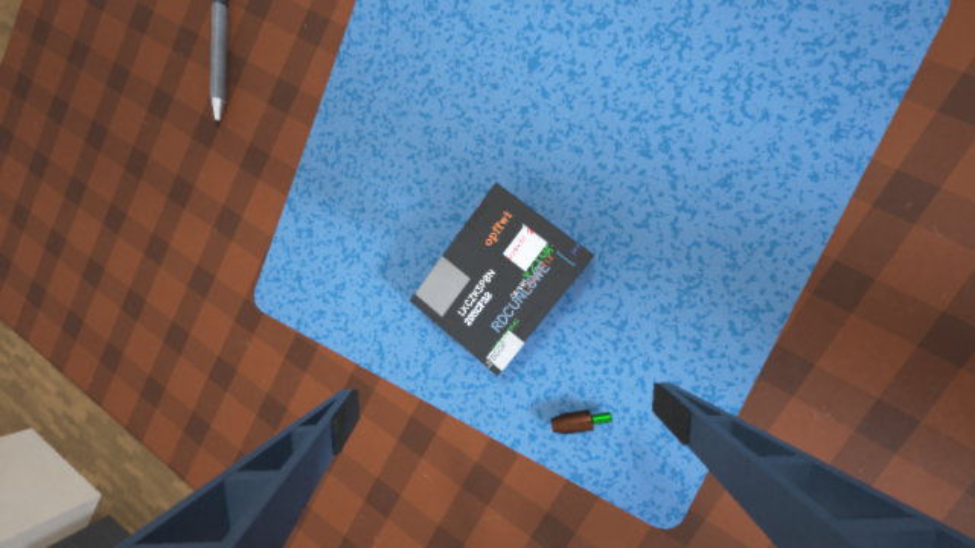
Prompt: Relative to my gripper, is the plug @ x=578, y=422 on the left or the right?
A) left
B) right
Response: B

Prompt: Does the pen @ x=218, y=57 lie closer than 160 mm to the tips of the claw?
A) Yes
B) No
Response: B

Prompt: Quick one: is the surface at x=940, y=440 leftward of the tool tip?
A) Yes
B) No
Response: B

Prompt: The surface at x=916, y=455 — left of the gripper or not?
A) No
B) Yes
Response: A

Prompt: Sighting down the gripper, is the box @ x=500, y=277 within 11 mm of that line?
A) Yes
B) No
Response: B

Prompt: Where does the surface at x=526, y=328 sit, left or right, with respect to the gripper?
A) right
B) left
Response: A

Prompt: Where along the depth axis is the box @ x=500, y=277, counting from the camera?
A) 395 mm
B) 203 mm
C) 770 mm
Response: B

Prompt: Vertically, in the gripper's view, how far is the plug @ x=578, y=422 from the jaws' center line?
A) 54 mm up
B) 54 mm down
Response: B

